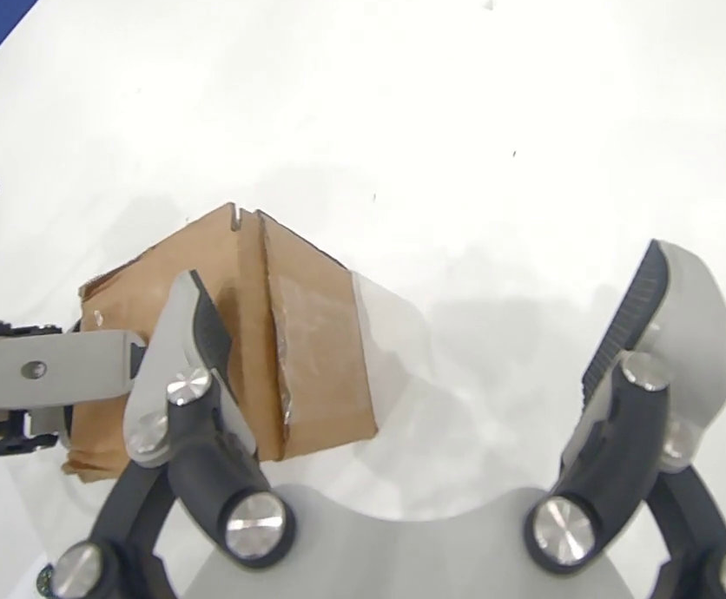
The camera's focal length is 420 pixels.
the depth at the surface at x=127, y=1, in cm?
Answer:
37.8 centimetres.
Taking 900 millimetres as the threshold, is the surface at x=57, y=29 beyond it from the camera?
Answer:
No.
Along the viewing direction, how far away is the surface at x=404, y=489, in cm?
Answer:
18.8 centimetres.
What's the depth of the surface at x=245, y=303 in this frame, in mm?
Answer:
142 millimetres.
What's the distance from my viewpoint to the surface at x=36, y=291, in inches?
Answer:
12.5 inches.
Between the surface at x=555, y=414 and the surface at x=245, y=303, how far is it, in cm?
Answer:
13.0 centimetres.
